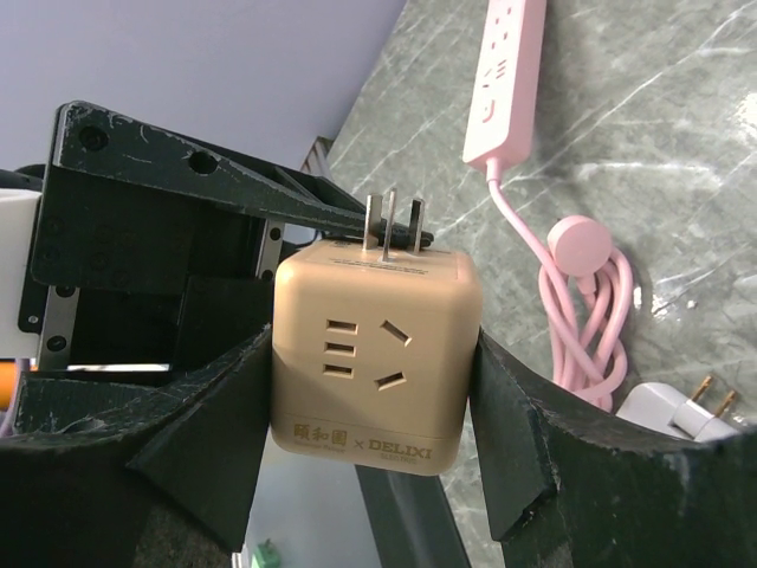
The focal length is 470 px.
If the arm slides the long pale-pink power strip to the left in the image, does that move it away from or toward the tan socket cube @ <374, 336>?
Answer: Toward
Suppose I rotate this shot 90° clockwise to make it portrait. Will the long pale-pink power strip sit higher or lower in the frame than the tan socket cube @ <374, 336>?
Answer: Lower
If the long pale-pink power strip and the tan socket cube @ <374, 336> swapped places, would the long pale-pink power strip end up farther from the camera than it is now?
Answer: No
